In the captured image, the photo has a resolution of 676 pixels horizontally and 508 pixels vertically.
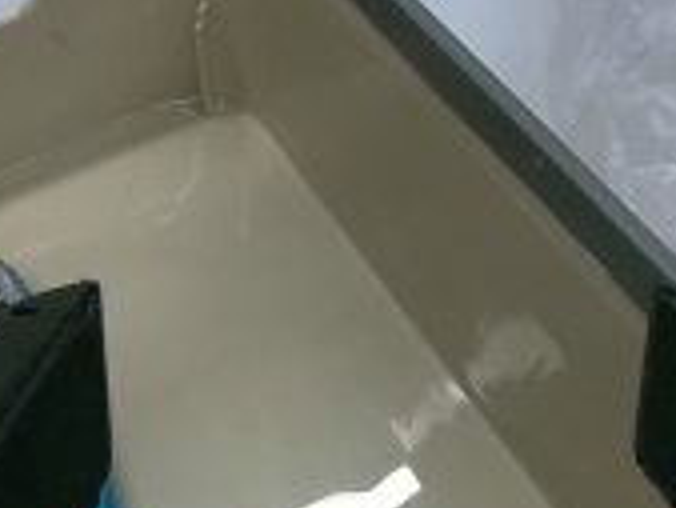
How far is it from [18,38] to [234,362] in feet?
0.344

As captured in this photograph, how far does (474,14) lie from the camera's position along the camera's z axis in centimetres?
30.6

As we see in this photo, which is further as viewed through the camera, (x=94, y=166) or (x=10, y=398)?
(x=94, y=166)

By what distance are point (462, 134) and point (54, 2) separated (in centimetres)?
12.2

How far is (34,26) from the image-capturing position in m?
0.232

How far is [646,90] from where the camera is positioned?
0.287m

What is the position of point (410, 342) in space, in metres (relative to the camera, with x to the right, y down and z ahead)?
(0.019, 0.024, 0.233)

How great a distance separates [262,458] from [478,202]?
3.34 inches

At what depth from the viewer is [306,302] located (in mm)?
239

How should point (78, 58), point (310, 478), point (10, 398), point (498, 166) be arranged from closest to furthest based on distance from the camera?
point (10, 398)
point (498, 166)
point (310, 478)
point (78, 58)

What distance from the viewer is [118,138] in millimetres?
266

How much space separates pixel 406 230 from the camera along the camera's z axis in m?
0.215

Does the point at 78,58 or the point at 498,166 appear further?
the point at 78,58

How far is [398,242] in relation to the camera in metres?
0.223

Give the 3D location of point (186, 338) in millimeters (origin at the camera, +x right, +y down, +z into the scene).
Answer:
(-41, 23, 232)

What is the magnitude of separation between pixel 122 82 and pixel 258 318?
83 millimetres

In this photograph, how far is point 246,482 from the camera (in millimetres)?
212

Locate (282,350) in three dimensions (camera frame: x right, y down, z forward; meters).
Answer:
(-0.015, 0.026, 0.231)

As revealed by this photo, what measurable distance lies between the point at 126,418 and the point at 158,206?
0.066m

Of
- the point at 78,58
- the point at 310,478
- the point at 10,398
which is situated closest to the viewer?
the point at 10,398

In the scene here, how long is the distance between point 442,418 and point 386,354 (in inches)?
0.89

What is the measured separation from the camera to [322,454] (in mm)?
216

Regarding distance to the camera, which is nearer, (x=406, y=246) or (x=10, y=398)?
(x=10, y=398)
